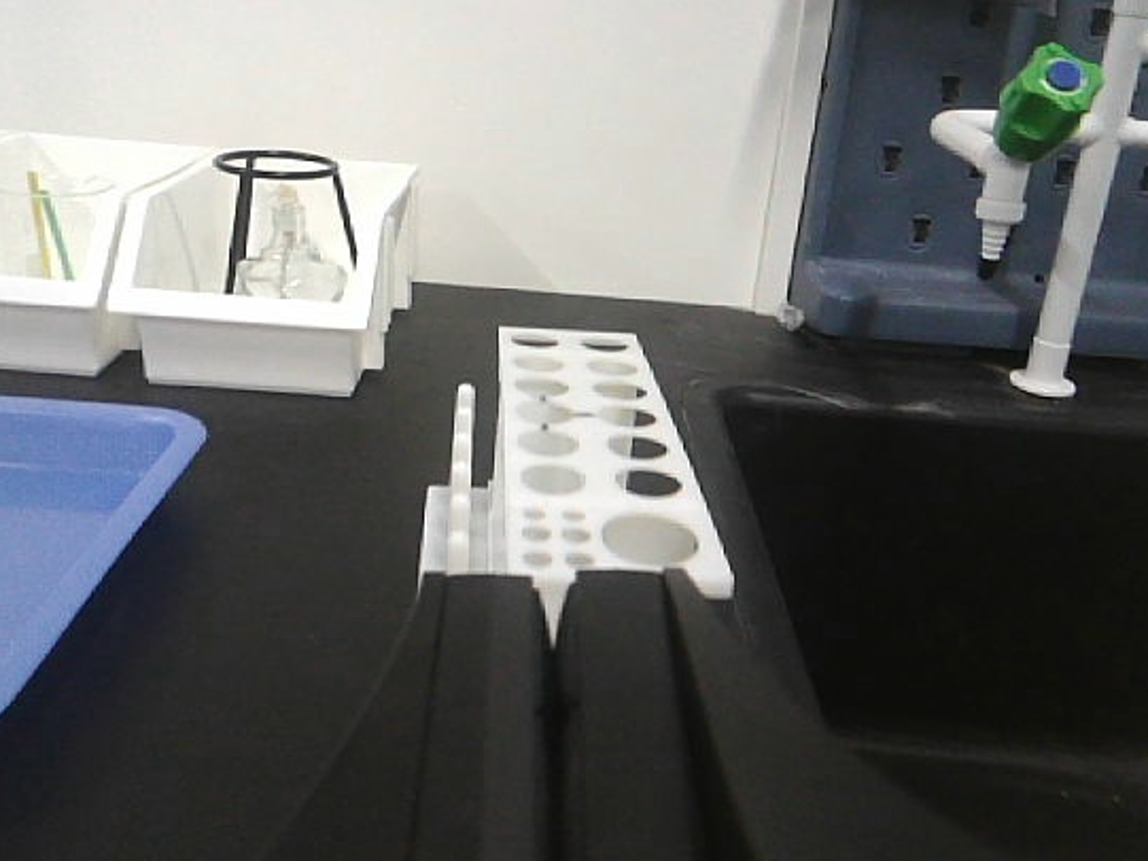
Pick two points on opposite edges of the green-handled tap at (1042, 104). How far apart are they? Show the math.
True size ~ 3.9 cm
Edges: (1010, 82), (1077, 127)
Size in the image = sqrt((1077 - 1010)**2 + (127 - 82)**2) = 81 px
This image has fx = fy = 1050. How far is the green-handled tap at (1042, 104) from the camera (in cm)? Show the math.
Depth = focal length * true size / size in the image = 1050 * 3.9 / 81 = 50.6 cm
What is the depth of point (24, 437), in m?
0.54
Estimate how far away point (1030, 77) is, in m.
0.52
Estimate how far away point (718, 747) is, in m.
0.08
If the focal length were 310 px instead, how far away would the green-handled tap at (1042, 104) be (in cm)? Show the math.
Depth = focal length * true size / size in the image = 310 * 3.9 / 81 = 14.9 cm
